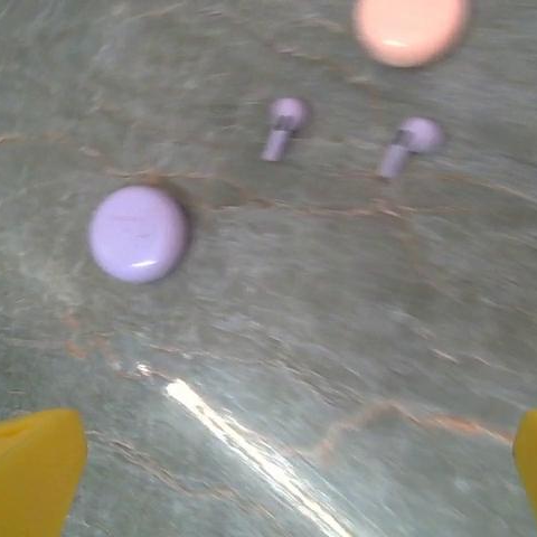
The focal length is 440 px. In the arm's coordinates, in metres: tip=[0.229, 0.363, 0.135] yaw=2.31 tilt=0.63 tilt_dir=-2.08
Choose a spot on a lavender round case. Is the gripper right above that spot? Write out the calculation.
Lavender round case: pixel (137, 232)
Going straight down, the gripper lands at: (353, 372)
Offset right in the picture ≈ -0.103 m
Offset up in the picture ≈ 0.068 m
Picture right, in the arm's axes = (cos(yaw), sin(yaw)) = (cos(2.31), sin(2.31)) = (-0.674, 0.739)
Picture up, in the arm's axes = (-sin(yaw), cos(yaw)) = (-0.739, -0.674)
Move = offset right × picture right + offset up × picture up = -0.103 × (-0.674, 0.739) + 0.068 × (-0.739, -0.674) = (0.019, -0.122) m
New position = tip + move = (0.229, 0.363) + (0.019, -0.122) = (0.248, 0.241) m
Length of the move = √(0.019² + (-0.122)²) = 0.123 m
Lined up (within 0.02 m)? 0.123 ≥ 0.02, so no
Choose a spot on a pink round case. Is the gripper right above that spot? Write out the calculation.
Pink round case: pixel (408, 25)
Going straight down, the gripper lands at: (353, 372)
Offset right in the picture ≈ 0.031 m
Offset up in the picture ≈ 0.159 m
Picture right, in the arm's axes = (cos(yaw), sin(yaw)) = (cos(2.31), sin(2.31)) = (-0.674, 0.739)
Picture up, in the arm's axes = (-sin(yaw), cos(yaw)) = (-0.739, -0.674)
Move = offset right × picture right + offset up × picture up = 0.031 × (-0.674, 0.739) + 0.159 × (-0.739, -0.674) = (-0.138, -0.084) m
New position = tip + move = (0.229, 0.363) + (-0.138, -0.084) = (0.091, 0.279) m
Length of the move = √((-0.138)² + (-0.084)²) = 0.162 m
Lined up (within 0.02 m)? 0.162 ≥ 0.02, so no
